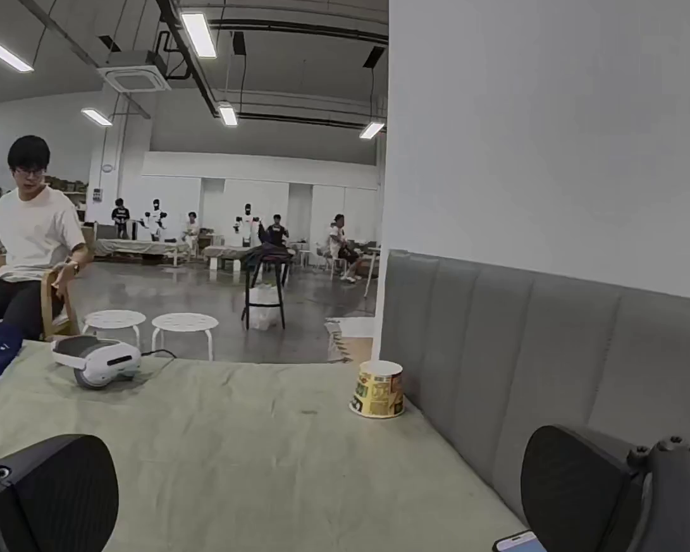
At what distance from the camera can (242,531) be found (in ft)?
1.33

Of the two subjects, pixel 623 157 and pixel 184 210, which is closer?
pixel 623 157

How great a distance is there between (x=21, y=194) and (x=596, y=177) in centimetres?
195.3

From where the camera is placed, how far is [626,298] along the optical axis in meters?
0.34

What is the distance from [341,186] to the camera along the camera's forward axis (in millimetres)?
7445

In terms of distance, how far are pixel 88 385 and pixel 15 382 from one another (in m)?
0.21

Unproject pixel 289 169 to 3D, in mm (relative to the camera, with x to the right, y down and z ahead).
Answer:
(-1153, -2267, 7347)

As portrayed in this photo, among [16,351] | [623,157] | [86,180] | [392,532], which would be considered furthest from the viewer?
[86,180]

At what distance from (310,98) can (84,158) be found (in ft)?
17.97

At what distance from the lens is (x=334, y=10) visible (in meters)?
4.77

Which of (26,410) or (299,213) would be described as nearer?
(26,410)

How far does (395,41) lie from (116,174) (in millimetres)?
7499

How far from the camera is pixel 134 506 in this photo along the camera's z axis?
1.293 ft

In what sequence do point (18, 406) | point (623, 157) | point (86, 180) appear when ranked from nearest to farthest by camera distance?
point (623, 157)
point (18, 406)
point (86, 180)

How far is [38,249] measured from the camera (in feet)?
3.95

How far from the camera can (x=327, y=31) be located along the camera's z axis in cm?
421.4

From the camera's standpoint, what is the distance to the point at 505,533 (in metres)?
0.42

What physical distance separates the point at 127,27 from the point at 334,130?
4.98m

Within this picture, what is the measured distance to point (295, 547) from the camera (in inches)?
15.31

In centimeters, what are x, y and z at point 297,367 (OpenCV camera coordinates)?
(-14.4, 28.3, 108.6)

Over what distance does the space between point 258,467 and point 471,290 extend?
49.9 centimetres

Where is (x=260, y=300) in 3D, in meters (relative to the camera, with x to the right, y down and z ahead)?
(-0.756, 0.221, 3.181)
